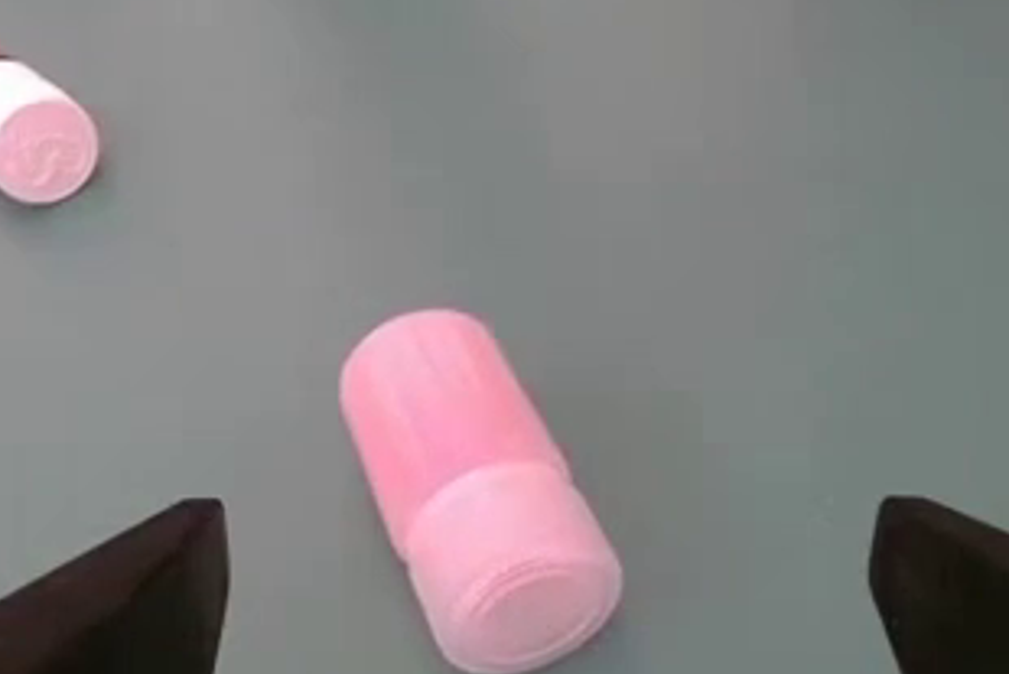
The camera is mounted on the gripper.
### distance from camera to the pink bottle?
Approximately 16.7 centimetres

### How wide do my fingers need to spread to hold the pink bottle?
Approximately 3.1 centimetres

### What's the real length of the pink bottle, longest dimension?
Approximately 6.8 centimetres

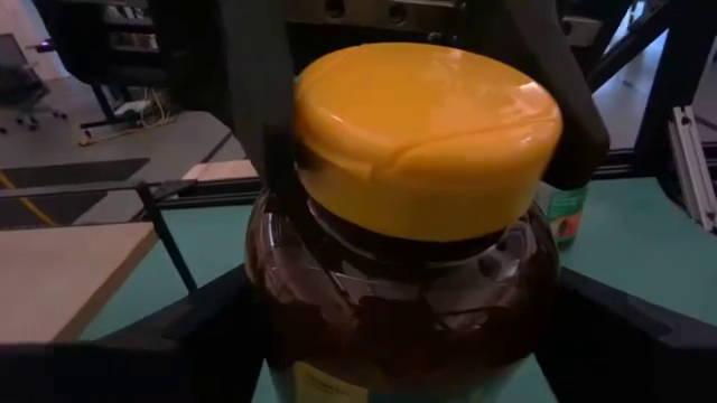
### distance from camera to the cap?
Approximately 4.8 centimetres

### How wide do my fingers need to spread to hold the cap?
Approximately 3.6 centimetres

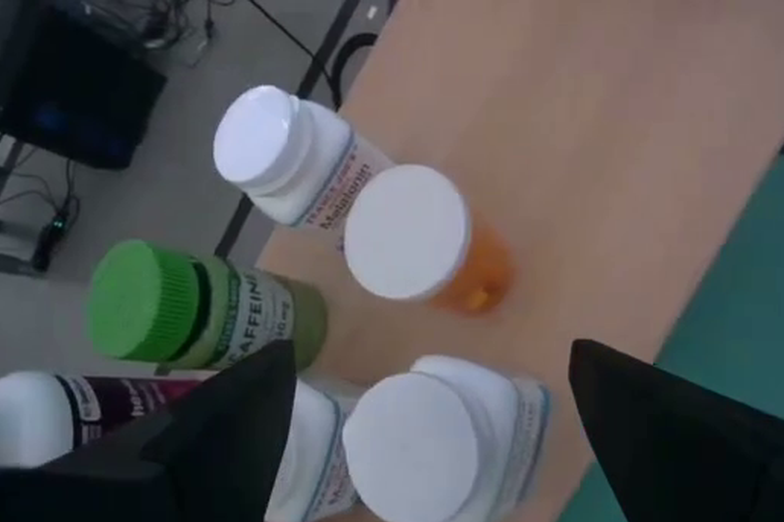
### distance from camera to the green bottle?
Approximately 17.5 centimetres

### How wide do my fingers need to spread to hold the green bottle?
Approximately 4.3 centimetres

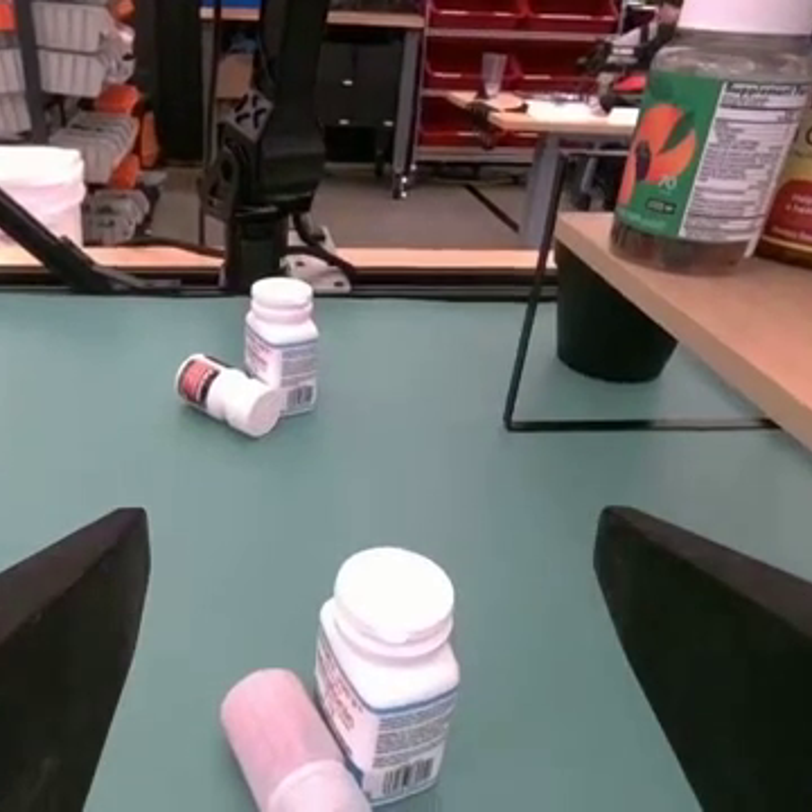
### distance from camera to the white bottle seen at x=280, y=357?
Approximately 46.2 centimetres

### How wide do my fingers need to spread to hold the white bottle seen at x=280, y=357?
Approximately 4.6 centimetres

